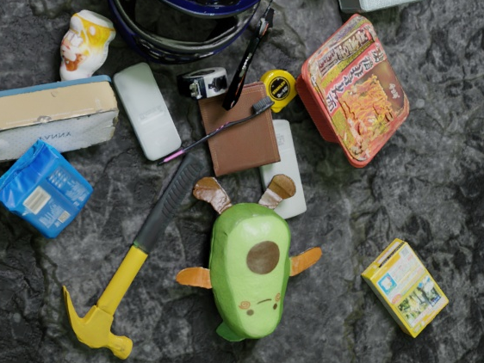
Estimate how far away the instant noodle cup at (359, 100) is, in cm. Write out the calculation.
Edge pixels: (315, 51), (395, 132)
Physical span ≈ 17.0 cm
Span in the image = √((395 - 315)² + (132 - 51)²) = 114 px
Focal length ≈ 790 px
Distance from the camera = focal length × physical span / span in the image = 790 × 17.0 / 114 = 117.8 cm
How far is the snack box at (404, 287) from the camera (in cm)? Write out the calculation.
Edge pixels: (380, 254), (431, 321)
Physical span ≈ 13.7 cm
Span in the image = √((431 - 380)² + (321 - 254)²) = 84 px
Distance from the camera = focal length × physical span / span in the image = 790 × 13.7 / 84 = 128.8 cm
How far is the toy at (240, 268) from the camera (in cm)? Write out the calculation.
Edge pixels: (271, 178), (271, 332)
Physical span ≈ 22.3 cm
Span in the image = 332 - 178 = 154 px
Distance from the camera = focal length × physical span / span in the image = 790 × 22.3 / 154 = 114.4 cm
